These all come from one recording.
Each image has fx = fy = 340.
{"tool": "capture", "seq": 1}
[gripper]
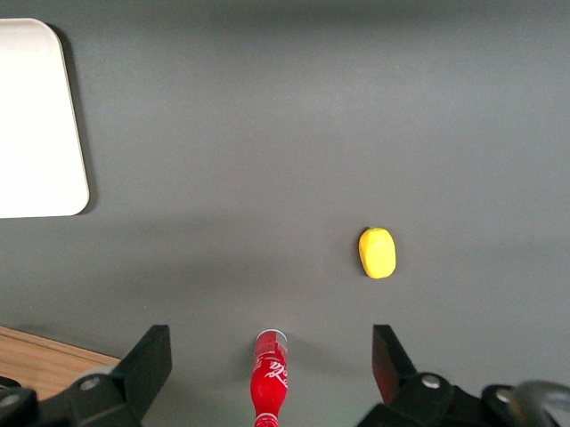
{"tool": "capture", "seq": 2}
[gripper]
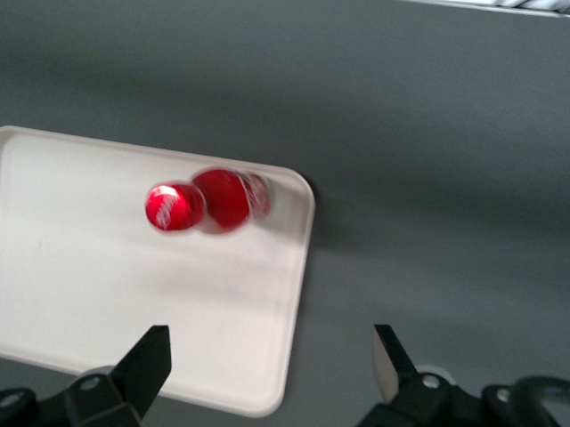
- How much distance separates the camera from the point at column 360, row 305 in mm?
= 366
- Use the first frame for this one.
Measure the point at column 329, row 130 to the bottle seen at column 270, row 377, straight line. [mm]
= 365
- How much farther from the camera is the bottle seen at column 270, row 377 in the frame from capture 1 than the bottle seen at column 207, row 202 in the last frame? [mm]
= 243
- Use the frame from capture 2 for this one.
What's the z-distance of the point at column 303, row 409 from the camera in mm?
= 380
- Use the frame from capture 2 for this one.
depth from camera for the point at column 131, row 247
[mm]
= 387
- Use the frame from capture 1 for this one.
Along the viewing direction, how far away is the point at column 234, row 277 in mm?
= 556
